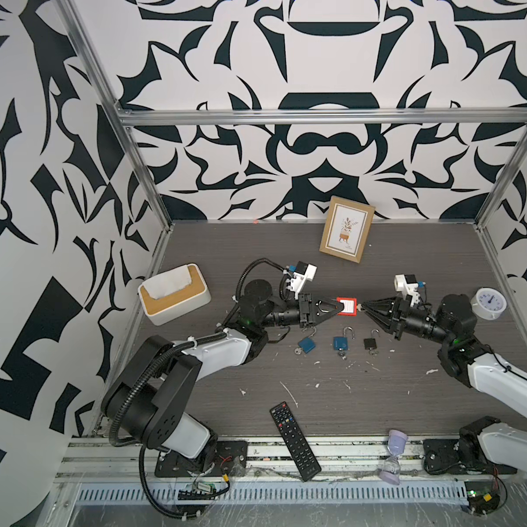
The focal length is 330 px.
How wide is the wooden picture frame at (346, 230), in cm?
15.3
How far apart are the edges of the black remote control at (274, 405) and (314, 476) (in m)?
0.18
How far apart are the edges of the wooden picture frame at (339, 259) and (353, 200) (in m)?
0.20
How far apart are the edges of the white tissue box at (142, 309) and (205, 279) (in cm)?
18.8
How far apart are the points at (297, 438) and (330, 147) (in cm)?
82.8
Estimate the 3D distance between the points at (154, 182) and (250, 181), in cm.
33.0
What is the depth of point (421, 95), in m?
0.93
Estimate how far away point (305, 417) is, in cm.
81.5
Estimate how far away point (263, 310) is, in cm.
67.7
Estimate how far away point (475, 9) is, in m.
0.77
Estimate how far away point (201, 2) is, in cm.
76.2
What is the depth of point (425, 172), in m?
1.14
